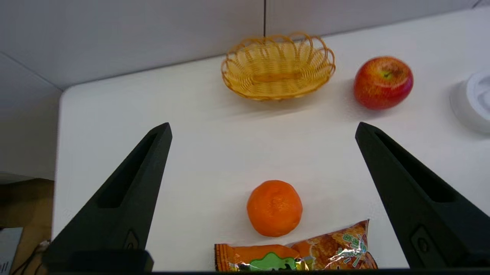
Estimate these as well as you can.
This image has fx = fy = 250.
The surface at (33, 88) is 1.6cm above the table.
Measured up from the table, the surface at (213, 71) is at 0.0cm.
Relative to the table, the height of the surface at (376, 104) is 4.2cm.
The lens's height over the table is 39.4cm.
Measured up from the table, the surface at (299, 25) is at 3.7cm.
